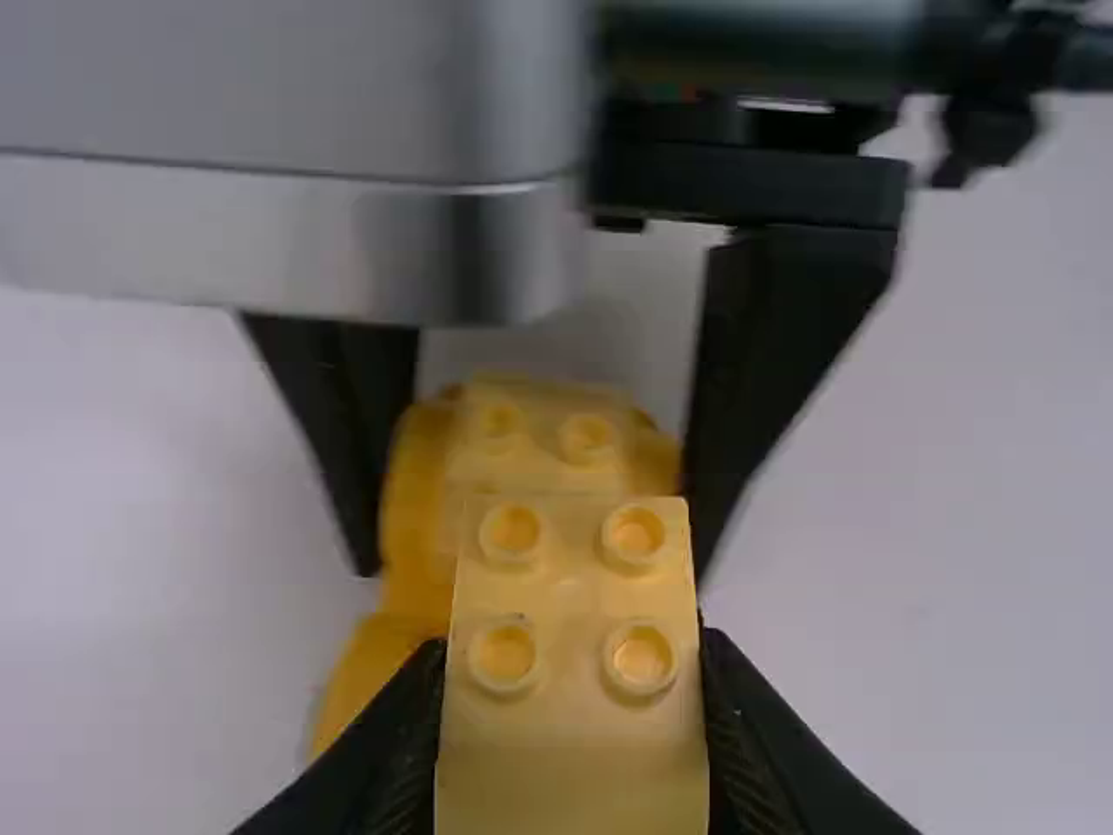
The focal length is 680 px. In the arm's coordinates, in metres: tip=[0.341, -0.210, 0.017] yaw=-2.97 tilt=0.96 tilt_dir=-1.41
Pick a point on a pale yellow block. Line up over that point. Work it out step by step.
Pale yellow block: pixel (571, 757)
Going straight down, the gripper lands at: (574, 670)
Error right in the image ≈ -0.001 m
Error up in the image ≈ -0.012 m
Image right, in the arm's axes = (cos(yaw), sin(yaw)) = (cos(-2.97), sin(-2.97)) = (-0.985, -0.171)
Image up, in the arm's axes = (-sin(yaw), cos(yaw)) = (0.171, -0.985)
Move = error right × image right + error up × image up = -0.001 × (-0.985, -0.171) + (-0.012) × (0.171, -0.985) = (-0.001, 0.012) m
Goal = tip + move = (0.341, -0.210) + (-0.001, 0.012) = (0.340, -0.198) m
Distance to move = √((-0.001)² + 0.012²) = 0.012 m
Lined up before moving (within 0.02 m)? 0.012 < 0.02, so yes
